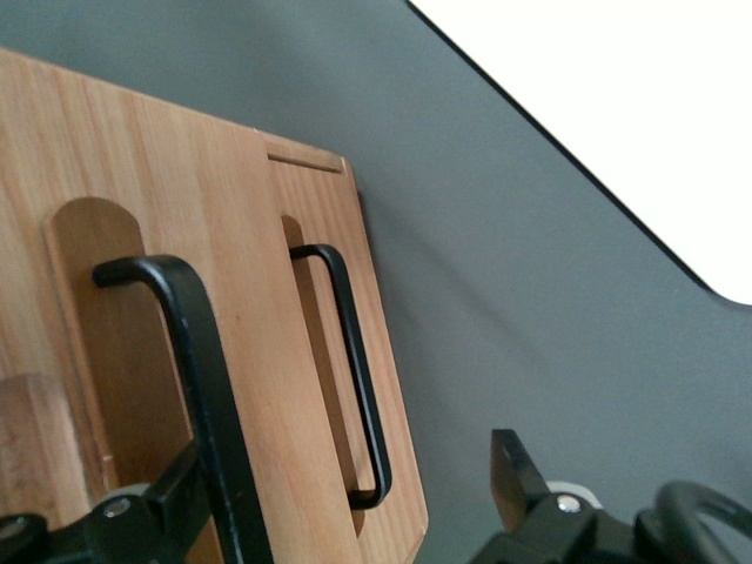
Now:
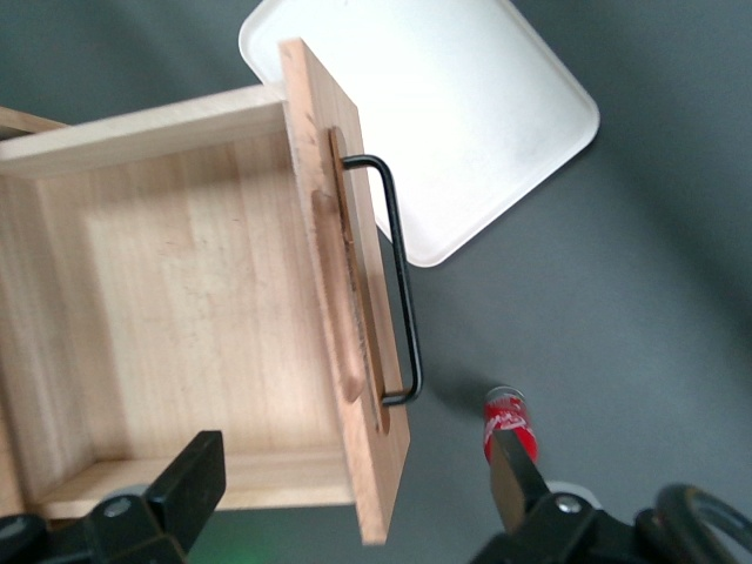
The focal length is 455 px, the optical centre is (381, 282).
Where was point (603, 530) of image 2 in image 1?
on the gripper
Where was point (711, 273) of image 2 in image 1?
out of view
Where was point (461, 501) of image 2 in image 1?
out of view
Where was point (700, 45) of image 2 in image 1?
out of view
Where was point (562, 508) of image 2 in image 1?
on the gripper
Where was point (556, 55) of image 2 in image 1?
out of view
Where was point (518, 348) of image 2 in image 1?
out of view
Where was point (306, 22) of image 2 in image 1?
out of view
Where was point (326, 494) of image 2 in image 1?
out of view
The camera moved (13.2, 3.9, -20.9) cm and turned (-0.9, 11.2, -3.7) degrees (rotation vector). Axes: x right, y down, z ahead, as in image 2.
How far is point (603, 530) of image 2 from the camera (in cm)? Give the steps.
Match in image 1: it moves with the camera, so can't triangulate
Depth by eye ≈ 9.4 cm
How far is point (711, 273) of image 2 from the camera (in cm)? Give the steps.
Match in image 1: out of view, so can't triangulate
Depth by eye ≈ 49.6 cm
